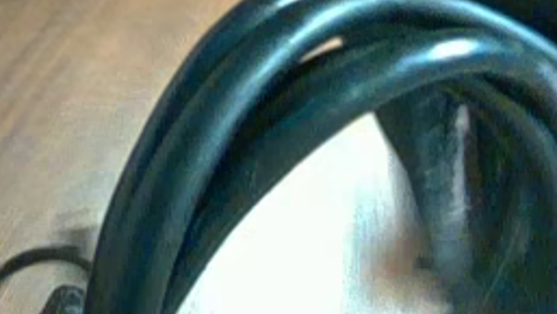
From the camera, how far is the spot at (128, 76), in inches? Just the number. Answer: 16.4
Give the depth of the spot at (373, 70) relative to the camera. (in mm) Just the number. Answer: 89
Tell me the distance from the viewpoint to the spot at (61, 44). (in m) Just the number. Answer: 0.395
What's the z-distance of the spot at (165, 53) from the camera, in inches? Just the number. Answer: 17.5
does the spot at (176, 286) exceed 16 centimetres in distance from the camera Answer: no
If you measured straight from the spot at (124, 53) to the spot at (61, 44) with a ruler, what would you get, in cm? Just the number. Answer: 4.2
